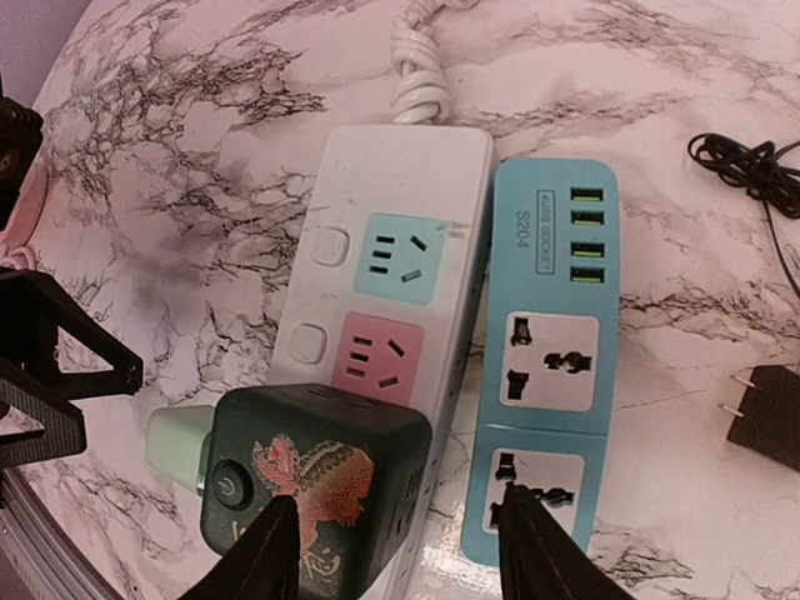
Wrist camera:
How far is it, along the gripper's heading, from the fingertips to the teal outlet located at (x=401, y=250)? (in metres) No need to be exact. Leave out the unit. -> 0.10
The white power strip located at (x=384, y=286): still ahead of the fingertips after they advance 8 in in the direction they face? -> no
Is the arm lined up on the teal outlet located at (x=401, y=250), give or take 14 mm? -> no
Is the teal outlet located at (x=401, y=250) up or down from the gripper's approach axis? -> up
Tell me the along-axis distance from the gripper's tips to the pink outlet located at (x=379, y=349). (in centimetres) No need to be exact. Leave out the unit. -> 8
